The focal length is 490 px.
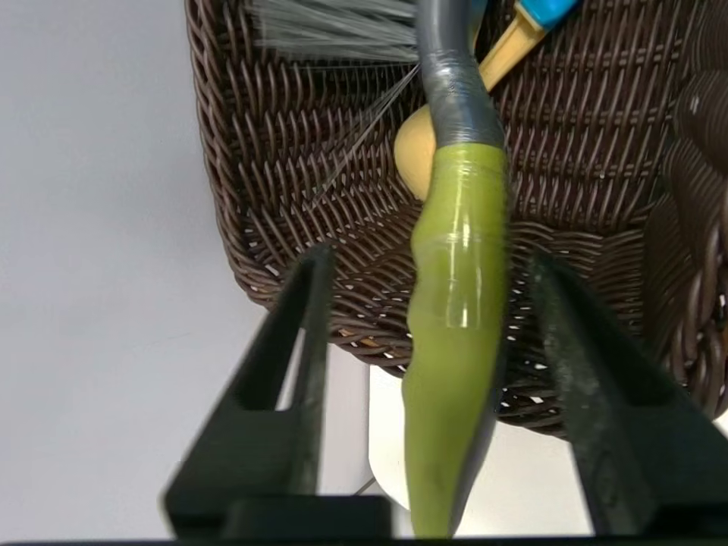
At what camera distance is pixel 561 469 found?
0.897 ft

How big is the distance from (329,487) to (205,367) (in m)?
0.168

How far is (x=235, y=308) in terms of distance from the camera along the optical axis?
0.261 meters

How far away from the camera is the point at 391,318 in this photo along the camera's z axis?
0.641ft

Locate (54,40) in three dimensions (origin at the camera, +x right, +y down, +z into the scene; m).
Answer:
(-0.104, -0.078, 0.172)

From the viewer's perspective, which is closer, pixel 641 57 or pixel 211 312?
pixel 641 57

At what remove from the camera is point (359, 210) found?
0.255 metres

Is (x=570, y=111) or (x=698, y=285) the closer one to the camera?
(x=698, y=285)

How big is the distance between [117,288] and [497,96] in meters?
0.187

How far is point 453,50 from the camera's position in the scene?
0.147 metres

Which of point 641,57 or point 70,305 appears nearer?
point 641,57

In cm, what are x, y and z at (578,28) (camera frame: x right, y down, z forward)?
(8.7, -9.9, 19.1)

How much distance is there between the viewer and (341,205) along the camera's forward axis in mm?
251

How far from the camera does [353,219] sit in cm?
25.1

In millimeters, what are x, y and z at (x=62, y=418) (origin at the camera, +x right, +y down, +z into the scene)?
(-127, 62, 214)

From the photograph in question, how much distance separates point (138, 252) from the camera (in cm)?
21.5

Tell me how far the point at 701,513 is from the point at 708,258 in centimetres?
6.0

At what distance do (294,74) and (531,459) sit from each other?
24.9 centimetres

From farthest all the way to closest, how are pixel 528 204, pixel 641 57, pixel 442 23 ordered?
pixel 528 204 > pixel 641 57 > pixel 442 23

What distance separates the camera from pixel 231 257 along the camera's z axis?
0.748 ft

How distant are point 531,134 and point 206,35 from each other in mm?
141

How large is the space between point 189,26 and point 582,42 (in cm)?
15.4

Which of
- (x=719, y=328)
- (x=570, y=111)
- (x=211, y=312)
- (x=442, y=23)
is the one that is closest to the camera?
(x=719, y=328)
